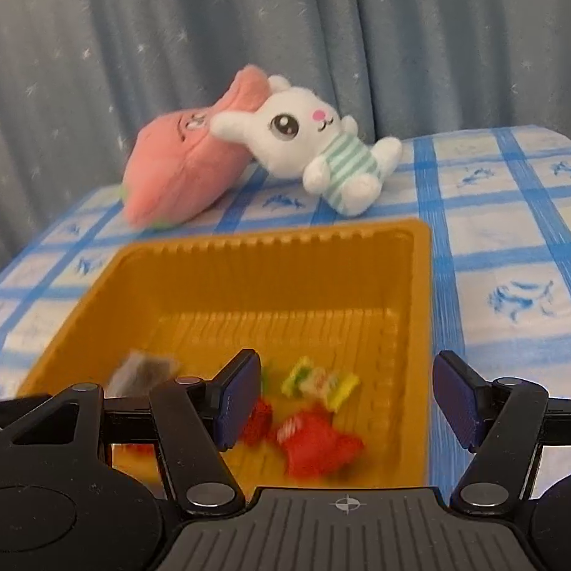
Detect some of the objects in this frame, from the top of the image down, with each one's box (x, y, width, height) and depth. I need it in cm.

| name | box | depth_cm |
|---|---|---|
| pink plush toy | [122, 66, 149, 162] | 48.7 |
| white plush bunny | [209, 76, 193, 140] | 44.8 |
| yellow plastic bin | [20, 219, 411, 277] | 35.4 |
| red toy | [274, 409, 90, 69] | 23.4 |

